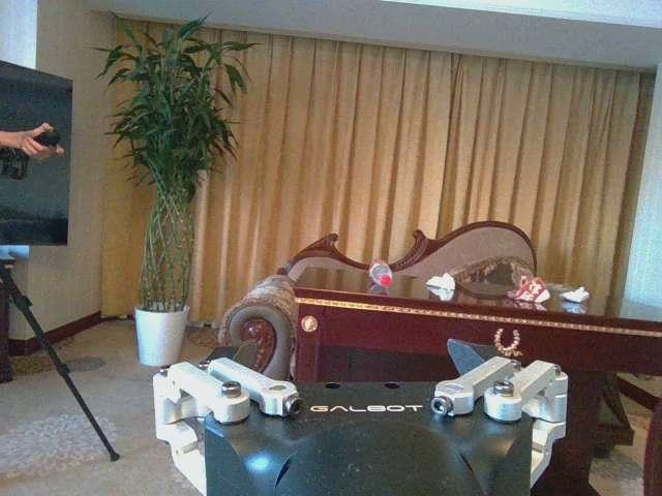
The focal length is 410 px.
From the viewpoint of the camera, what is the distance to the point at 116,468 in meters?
1.55

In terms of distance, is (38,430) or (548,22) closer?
(38,430)

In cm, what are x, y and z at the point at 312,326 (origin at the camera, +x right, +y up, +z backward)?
(-5.5, -20.1, -112.0)

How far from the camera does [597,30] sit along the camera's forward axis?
2454 millimetres

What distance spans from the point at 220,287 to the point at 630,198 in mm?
3338

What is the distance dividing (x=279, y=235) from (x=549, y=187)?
7.180 ft

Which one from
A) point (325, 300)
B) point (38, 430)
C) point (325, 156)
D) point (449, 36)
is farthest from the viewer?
point (325, 156)

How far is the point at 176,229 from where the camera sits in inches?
99.95

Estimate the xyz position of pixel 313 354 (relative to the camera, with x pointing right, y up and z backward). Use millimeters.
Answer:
(-53, -283, -1131)

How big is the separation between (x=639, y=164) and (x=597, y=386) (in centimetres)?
248.3

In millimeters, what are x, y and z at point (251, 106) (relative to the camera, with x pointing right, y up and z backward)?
(-627, 1131, -3148)

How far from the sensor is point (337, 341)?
112.4 centimetres

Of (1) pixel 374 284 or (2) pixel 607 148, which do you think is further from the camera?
(2) pixel 607 148

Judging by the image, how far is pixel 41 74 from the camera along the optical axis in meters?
2.18

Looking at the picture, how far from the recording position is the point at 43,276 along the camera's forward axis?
101.35 inches

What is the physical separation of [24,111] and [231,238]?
1513 millimetres

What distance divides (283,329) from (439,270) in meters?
1.23

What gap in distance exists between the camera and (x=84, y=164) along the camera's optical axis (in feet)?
9.41

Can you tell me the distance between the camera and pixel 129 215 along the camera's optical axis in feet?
10.51

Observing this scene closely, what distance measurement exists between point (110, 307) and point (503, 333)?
3.10 meters

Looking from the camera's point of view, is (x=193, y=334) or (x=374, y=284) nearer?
(x=374, y=284)

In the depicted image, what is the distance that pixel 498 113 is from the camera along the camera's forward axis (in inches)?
126.22

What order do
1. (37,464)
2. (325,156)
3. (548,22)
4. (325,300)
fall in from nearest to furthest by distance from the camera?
(325,300) < (37,464) < (548,22) < (325,156)
